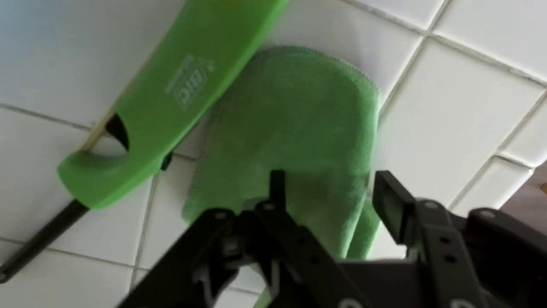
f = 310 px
What's the camera depth reading for the point at (133, 276), in cm? Just the number.
24.4

What's the camera depth reading for the point at (465, 112), in cm? Just the number.
17.6

What's the camera depth reading for the green lighter at (192, 85), in cm? Just the number.
14.5

What's the camera depth reading for the point at (111, 217), in cm? Just the number.
21.2

